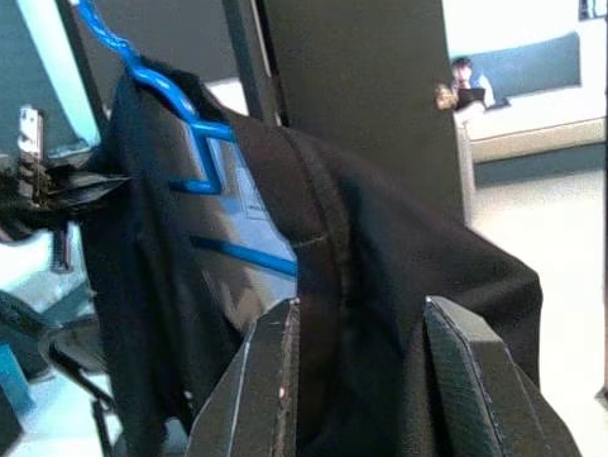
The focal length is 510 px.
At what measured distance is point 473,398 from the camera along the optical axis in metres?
0.072

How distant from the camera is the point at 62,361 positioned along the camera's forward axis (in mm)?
904

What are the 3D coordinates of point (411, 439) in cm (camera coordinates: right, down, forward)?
(1.7, 3.4, 8.1)

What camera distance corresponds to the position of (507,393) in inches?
2.79

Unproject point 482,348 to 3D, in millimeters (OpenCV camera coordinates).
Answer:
(28, 19, 79)

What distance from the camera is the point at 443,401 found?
0.270ft

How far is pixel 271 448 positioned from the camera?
0.065 metres

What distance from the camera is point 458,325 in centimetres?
8.7

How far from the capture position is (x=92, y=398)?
928 mm

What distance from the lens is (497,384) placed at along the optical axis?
72 mm

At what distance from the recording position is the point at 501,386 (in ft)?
0.235
